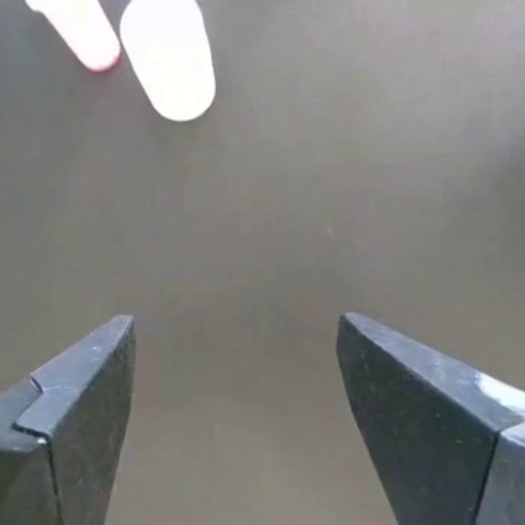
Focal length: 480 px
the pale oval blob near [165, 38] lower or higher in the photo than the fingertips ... Higher.
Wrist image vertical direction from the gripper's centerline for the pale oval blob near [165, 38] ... Up.
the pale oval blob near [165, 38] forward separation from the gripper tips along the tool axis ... 0.101 meters.
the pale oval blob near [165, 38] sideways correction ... 0.026 meters to the left.
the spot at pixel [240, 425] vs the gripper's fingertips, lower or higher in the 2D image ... Lower.
